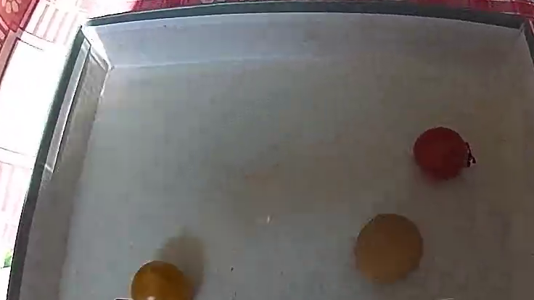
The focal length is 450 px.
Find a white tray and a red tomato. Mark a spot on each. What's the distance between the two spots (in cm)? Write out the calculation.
White tray: pixel (225, 145), depth ≈ 19.6 cm
Red tomato: pixel (442, 151), depth ≈ 16.7 cm
Gap in the image plane ≈ 8.8 cm
Depth gap = 19.6 - 16.7 = 2.9 cm
Straight-line distance = √(gap in the image plane² + depth gap²) = √(8.8² + 2.9²) = 9.3 cm
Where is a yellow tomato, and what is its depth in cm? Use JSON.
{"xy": [160, 288], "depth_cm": 15.7}
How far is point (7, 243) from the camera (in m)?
0.18
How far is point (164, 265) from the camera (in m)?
0.16
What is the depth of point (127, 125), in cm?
20.6
